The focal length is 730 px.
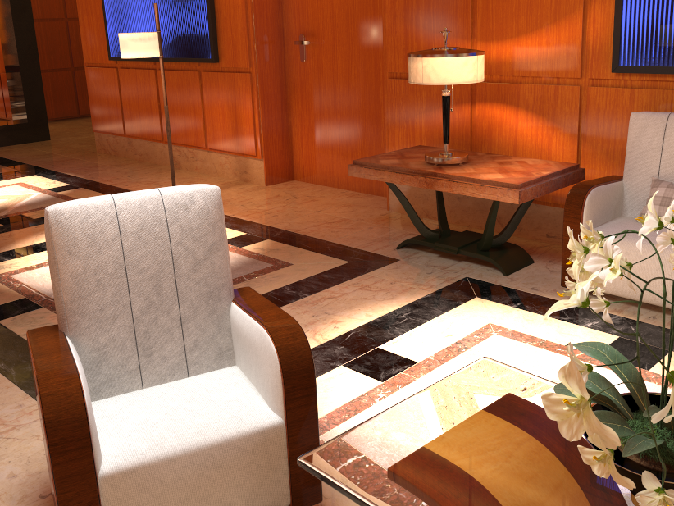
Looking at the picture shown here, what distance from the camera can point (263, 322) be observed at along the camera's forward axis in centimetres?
223

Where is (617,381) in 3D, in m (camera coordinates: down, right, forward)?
(0.53, 1.15, 2.98)

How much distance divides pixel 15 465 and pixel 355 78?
4.30 metres

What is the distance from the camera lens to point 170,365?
2.37 meters

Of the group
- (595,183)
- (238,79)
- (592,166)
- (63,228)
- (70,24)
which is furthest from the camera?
(70,24)

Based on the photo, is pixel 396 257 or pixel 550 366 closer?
pixel 550 366

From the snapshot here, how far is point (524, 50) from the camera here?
4.49 metres

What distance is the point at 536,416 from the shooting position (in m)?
1.84

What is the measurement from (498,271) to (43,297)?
2637mm

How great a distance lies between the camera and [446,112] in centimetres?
431

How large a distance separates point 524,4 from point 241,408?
10.9ft

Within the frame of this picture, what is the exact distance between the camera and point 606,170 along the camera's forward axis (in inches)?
170

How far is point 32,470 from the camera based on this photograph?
261cm

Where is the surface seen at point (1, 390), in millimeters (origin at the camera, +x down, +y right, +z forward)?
(581, -1424, 3176)

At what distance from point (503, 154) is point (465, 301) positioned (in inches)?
53.9

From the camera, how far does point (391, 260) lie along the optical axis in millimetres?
4581

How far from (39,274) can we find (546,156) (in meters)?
3.28

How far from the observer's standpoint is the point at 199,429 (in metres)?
2.10

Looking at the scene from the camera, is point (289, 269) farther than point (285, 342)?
Yes

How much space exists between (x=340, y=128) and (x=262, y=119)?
0.76 m

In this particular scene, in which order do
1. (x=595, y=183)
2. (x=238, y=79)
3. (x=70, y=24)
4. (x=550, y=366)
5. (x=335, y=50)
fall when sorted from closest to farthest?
(x=550, y=366), (x=595, y=183), (x=335, y=50), (x=238, y=79), (x=70, y=24)

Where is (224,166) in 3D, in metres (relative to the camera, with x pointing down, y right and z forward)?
(-0.85, -1.11, 7.19)
